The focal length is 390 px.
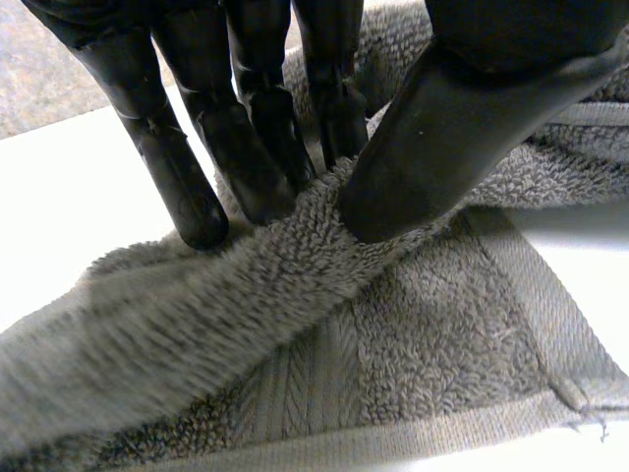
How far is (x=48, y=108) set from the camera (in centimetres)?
53.0

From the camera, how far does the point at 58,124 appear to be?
0.503 meters

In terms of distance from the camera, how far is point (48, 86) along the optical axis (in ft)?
1.705

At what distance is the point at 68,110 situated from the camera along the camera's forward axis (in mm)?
542

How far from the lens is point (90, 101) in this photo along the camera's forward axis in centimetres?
55.0

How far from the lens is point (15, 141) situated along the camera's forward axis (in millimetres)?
475

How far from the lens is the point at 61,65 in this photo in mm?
517

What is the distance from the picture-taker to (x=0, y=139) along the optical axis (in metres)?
0.519

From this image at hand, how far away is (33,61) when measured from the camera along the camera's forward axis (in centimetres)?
50.2
